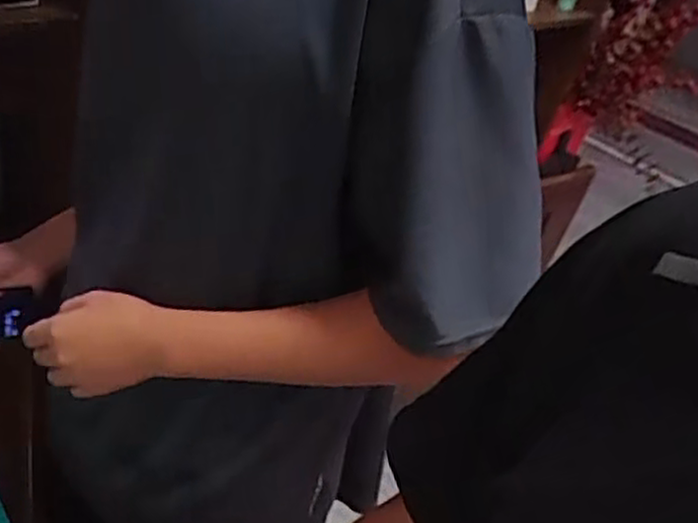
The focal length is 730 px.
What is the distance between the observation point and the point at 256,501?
2.347ft

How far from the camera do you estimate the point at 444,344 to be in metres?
0.527

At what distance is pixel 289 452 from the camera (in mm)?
690

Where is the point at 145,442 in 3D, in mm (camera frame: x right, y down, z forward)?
(-193, 174, 672)

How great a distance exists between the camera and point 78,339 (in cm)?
56.8

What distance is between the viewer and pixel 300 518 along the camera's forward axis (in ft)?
2.475

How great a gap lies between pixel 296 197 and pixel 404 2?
15.4cm

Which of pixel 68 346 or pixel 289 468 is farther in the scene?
pixel 289 468

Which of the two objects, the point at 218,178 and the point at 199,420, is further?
the point at 199,420

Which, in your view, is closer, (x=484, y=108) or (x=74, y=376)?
(x=484, y=108)

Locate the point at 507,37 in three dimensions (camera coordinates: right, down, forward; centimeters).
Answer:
(8.5, -12.8, 47.3)

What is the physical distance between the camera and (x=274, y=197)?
55.3 cm

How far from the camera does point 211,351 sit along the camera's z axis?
564 mm

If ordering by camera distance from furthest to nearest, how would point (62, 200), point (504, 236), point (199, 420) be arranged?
point (62, 200) > point (199, 420) > point (504, 236)

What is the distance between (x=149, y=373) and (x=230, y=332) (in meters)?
0.083

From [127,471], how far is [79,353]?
0.574 feet

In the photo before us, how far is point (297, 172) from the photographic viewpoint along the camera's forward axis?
1.775 feet

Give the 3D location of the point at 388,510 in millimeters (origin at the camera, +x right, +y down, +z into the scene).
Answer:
(22, 150, 447)

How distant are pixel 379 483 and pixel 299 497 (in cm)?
10.6

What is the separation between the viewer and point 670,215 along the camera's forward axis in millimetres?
281

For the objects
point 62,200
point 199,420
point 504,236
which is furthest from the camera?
point 62,200

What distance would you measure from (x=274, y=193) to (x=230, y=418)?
8.87 inches

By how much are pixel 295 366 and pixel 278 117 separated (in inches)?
7.44
